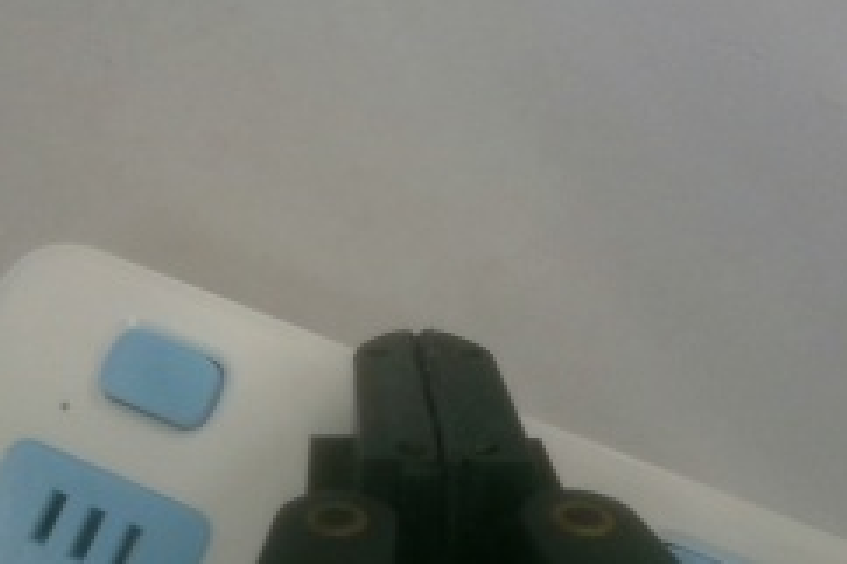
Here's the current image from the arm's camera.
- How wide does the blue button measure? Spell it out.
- Twelve millimetres.
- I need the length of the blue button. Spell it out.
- Nineteen millimetres.
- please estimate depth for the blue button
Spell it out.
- One hundred sixteen millimetres.
